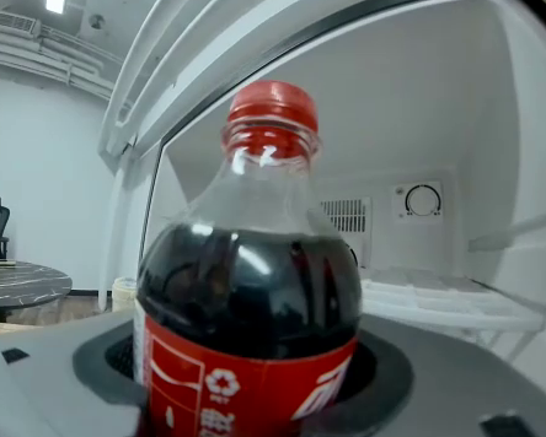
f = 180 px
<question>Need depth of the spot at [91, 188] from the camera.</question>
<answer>Looks like 1.622 m.</answer>
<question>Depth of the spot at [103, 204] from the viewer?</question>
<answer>The camera is 1.751 m from the spot at [103, 204].</answer>
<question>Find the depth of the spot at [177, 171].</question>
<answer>It's about 0.257 m away.</answer>
